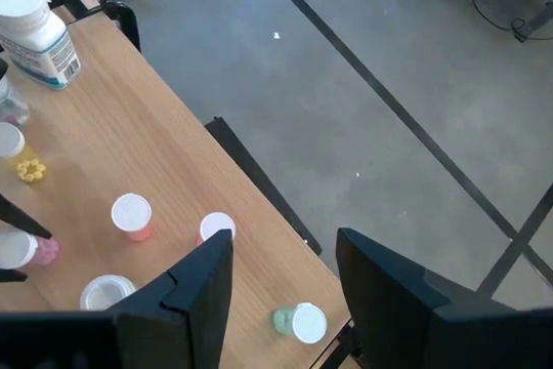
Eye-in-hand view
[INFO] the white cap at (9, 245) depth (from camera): 213 mm
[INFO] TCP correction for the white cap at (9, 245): left: 173 mm and down: 56 mm
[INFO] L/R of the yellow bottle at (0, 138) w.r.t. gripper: left
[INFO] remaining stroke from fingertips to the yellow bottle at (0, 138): 127 mm
